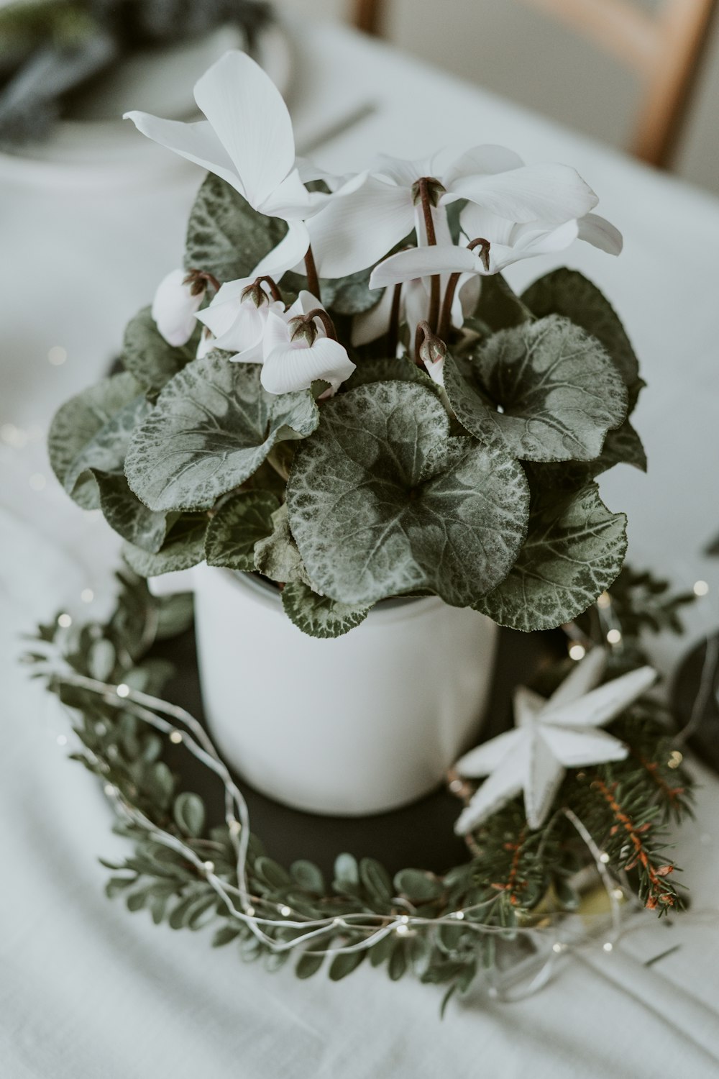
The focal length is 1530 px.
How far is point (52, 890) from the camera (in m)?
0.662
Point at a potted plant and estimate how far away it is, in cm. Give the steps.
Pixel: (362, 442)
Edge pixels: (260, 69), (357, 808)
Size in the image = √((357 − 260)² + (808 − 69)²) = 745 px
True size ≈ 27.0 cm
Depth = focal length × true size / size in the image = 1530 × 27.0 / 745 = 55.4 cm
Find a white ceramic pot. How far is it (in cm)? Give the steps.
Pixel: (340, 695)
Edge pixels: (200, 671), (482, 716)
Size in the image = √((482 − 200)² + (716 − 671)²) = 286 px
True size ≈ 11.6 cm
Depth = focal length × true size / size in the image = 1530 × 11.6 / 286 = 62.1 cm
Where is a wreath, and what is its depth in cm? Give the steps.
Pixel: (361, 891)
Edge pixels: (75, 757), (674, 864)
Size in the image = √((674 − 75)² + (864 − 757)²) = 608 px
True size ≈ 25.7 cm
Depth = focal length × true size / size in the image = 1530 × 25.7 / 608 = 64.7 cm
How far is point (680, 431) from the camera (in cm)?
86.7
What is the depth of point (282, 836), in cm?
66.6
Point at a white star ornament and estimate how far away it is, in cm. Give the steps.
Pixel: (550, 741)
Edge pixels: (455, 826), (651, 668)
Size in the image = √((651 − 455)² + (826 − 668)²) = 252 px
True size ≈ 10.5 cm
Depth = focal length × true size / size in the image = 1530 × 10.5 / 252 = 63.8 cm
